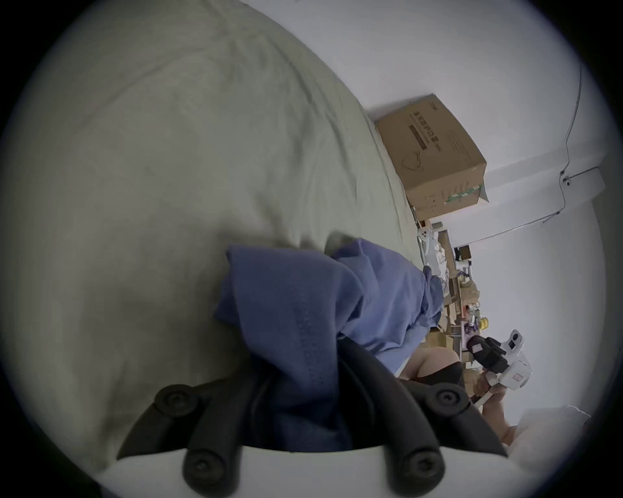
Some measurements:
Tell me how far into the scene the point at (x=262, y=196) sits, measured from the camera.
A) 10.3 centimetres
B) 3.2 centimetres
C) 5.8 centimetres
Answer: A)
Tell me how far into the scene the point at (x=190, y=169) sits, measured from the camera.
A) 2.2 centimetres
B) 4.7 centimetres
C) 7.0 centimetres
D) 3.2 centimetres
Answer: C)
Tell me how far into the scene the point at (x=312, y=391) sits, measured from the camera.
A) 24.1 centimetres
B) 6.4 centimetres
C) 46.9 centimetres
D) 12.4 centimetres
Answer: B)
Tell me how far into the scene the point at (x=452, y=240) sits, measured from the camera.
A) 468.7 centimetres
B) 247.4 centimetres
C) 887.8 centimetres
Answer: B)
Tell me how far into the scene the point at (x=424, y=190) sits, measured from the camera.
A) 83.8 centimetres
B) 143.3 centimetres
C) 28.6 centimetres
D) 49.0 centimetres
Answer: A)
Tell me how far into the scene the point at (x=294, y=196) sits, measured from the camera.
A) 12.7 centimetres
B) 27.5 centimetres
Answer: A)
